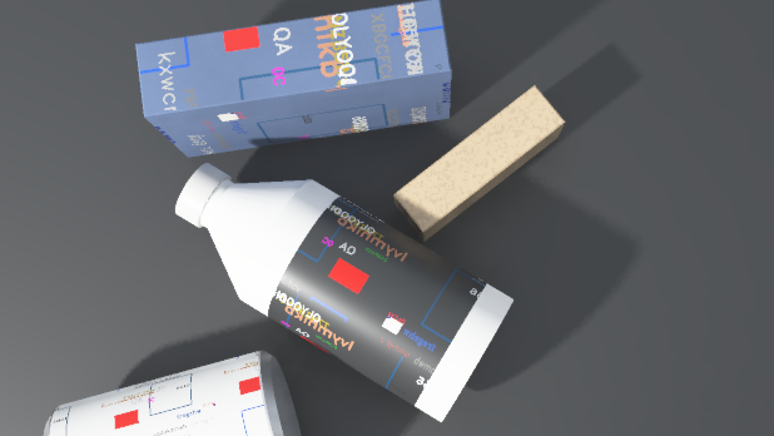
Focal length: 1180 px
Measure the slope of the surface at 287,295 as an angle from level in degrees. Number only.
37
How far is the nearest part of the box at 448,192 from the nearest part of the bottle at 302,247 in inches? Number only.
0.2
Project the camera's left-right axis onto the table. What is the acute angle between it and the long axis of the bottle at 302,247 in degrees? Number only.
31
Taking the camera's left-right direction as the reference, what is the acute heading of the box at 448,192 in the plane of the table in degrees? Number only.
38
